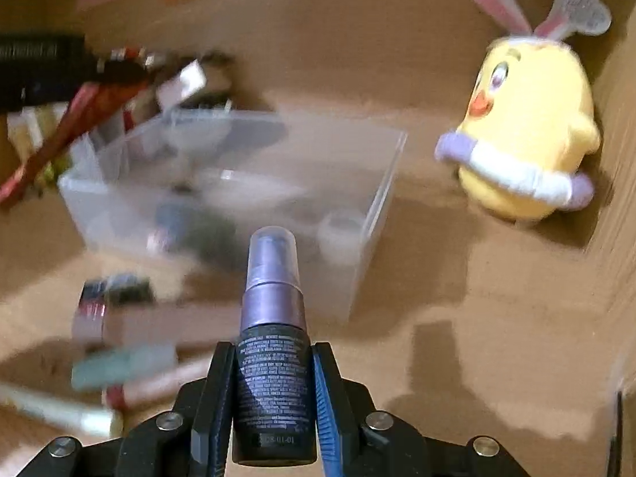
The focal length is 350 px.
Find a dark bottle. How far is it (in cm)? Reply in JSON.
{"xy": [274, 397], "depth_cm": 9.5}
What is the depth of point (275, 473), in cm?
15.5
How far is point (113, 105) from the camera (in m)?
0.19
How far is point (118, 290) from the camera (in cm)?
23.2
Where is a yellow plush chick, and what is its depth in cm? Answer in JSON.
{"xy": [532, 107], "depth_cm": 20.0}
